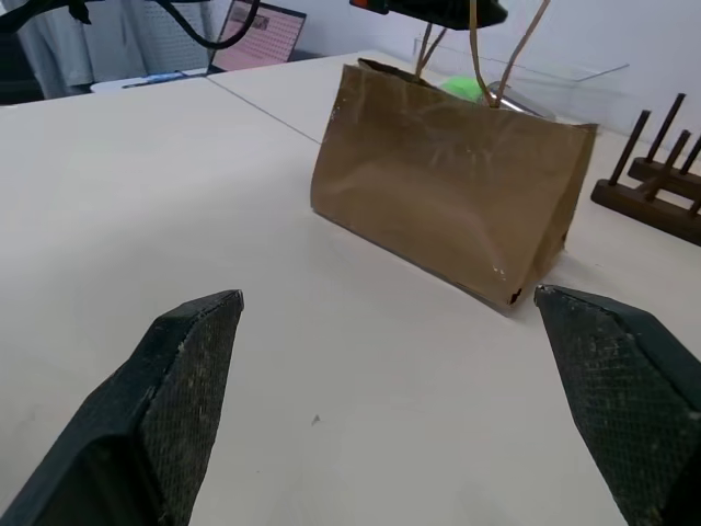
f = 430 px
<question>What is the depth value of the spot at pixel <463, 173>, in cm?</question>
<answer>About 30.8 cm.</answer>
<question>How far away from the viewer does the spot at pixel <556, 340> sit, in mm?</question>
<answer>About 94 mm.</answer>
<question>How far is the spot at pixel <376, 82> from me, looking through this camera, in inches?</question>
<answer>About 13.4 in.</answer>
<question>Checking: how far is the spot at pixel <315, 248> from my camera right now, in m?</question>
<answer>About 0.356 m.</answer>
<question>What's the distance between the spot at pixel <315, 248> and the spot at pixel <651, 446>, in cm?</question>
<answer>About 30.2 cm.</answer>
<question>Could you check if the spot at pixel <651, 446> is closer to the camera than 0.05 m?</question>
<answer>No.</answer>
